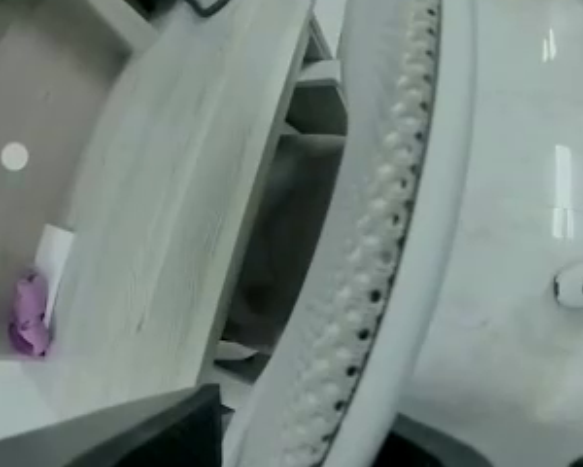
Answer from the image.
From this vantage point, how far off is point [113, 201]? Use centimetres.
about 38.6 centimetres
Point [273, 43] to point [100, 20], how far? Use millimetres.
about 390 millimetres
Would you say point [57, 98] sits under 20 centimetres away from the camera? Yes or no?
no
